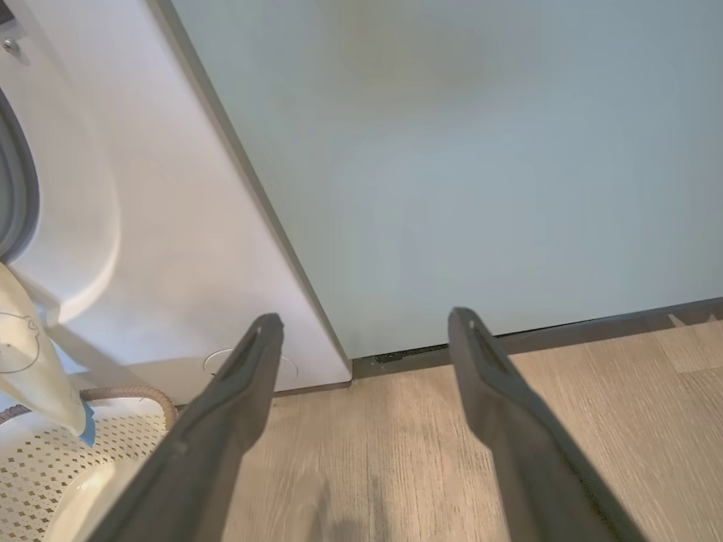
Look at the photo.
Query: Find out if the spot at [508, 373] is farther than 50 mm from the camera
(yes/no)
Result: Yes.
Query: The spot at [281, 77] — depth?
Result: Looks like 241 mm.
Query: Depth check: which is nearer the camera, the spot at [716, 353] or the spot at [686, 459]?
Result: The spot at [686, 459] is in front.
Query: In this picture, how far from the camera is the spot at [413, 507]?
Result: About 428 mm from the camera.
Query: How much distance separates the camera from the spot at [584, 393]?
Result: It's about 464 mm away.
